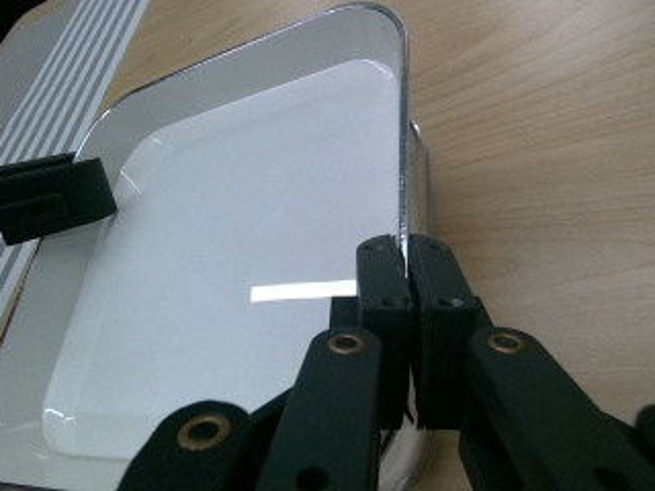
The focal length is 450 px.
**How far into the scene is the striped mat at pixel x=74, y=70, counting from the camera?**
Approximately 45.7 cm.

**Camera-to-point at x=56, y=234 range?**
Approximately 19.7 cm.

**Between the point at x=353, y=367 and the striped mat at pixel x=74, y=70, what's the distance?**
Approximately 50.4 cm.

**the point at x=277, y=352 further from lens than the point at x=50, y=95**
No.

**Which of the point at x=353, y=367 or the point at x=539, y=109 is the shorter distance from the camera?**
The point at x=353, y=367.

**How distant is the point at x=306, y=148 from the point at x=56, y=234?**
Approximately 11.5 cm.

